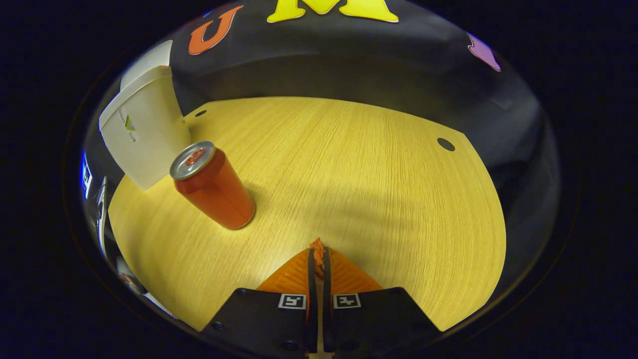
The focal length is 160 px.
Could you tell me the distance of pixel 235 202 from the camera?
15.3 cm

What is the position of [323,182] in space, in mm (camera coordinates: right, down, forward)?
(5, -2, 230)

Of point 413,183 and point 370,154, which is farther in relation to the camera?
point 370,154

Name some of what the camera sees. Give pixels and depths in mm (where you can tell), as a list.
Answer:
- bin [142,134]
- orange crumpled paper [317,247]: 149 mm
- orange pop can [214,187]: 122 mm

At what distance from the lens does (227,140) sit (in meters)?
0.304

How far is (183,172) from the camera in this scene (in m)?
0.101

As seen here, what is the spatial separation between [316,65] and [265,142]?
30.6cm

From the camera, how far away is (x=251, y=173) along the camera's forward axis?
242 millimetres

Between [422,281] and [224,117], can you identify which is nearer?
[422,281]

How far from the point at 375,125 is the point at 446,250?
1.067 ft

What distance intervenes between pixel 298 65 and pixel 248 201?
1.452ft

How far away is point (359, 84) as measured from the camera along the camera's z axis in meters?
0.365

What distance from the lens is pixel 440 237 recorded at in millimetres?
167

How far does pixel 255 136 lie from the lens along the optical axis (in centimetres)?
30.8

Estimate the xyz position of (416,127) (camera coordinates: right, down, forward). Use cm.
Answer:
(26.1, -17.2, 34.9)

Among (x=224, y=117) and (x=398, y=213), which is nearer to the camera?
(x=398, y=213)

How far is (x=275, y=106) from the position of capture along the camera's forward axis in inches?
16.01

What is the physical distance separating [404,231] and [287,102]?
474 millimetres
